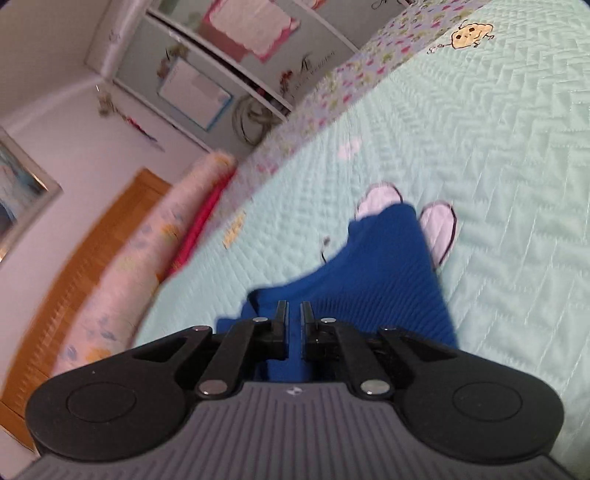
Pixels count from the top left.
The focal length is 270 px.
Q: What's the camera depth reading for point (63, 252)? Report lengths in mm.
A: Approx. 1143 mm.
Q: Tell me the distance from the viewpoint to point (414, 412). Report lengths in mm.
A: Approx. 48 mm.
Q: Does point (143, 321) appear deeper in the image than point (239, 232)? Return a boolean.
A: True
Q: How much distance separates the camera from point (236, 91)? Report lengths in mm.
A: Approx. 1923 mm.
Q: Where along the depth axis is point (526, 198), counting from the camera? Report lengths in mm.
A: Approx. 110 mm.
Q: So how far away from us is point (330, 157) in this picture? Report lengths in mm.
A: Approx. 392 mm.
